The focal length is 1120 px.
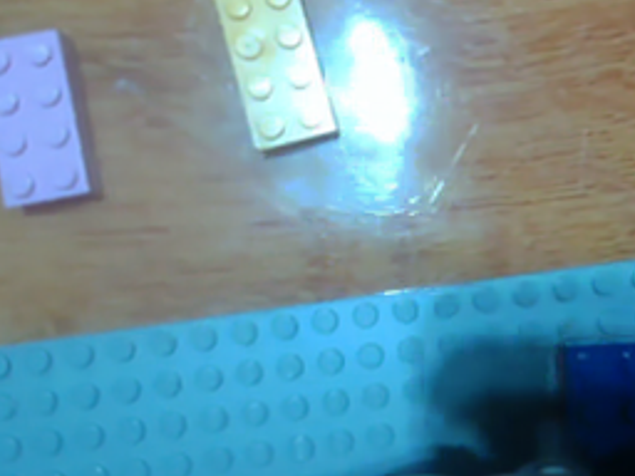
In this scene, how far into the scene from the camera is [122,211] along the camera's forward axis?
0.748ft

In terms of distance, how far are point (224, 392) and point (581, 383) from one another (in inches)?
2.73

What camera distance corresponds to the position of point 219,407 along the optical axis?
0.730ft

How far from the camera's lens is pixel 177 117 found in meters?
0.23

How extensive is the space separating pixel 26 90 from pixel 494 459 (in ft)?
0.38

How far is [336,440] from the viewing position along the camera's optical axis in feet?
0.72

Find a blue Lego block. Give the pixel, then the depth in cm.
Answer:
(608, 378), 19.9 cm

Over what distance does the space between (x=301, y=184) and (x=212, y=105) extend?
0.079ft

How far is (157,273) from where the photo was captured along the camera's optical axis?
22.8 cm

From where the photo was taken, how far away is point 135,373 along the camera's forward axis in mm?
224

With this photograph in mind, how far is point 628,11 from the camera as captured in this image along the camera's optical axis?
22.1 cm

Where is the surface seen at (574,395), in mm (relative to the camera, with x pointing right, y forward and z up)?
(46, 201, -29)

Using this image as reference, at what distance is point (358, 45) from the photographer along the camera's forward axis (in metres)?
0.22

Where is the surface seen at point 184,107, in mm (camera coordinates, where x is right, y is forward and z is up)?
(-26, 227, 26)

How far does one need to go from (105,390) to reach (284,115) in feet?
0.21
